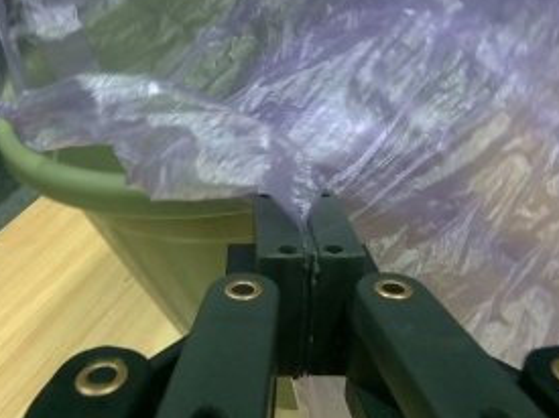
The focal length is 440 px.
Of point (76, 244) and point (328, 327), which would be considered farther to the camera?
point (76, 244)

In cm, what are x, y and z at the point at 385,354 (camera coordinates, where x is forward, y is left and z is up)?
(6.3, -1.5, -2.1)

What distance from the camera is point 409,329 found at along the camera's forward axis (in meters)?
0.07

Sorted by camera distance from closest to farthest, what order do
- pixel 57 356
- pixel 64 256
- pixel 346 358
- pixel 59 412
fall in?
pixel 59 412 → pixel 346 358 → pixel 57 356 → pixel 64 256

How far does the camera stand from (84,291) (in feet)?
1.17

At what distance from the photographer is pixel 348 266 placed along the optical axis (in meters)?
0.08

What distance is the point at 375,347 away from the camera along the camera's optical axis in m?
0.07

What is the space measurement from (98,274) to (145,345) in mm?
92

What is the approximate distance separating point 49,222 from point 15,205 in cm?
135.7

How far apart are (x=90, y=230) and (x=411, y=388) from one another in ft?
1.34

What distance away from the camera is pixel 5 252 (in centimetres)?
40.8

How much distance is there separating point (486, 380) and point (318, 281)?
3.4cm

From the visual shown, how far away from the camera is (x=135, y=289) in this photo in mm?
348

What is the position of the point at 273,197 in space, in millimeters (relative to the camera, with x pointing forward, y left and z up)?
(100, 2, 3)

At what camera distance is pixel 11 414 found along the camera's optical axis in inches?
11.17

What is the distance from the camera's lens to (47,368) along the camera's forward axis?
1.002 feet

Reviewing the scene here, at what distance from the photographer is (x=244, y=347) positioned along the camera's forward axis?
0.06m

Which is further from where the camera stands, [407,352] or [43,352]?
[43,352]

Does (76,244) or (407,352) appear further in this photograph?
(76,244)

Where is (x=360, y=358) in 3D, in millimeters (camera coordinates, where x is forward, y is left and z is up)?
(74, -14, -25)

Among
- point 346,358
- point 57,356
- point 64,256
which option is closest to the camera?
point 346,358

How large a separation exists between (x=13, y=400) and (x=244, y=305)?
30.8cm

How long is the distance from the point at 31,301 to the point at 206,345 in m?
0.36
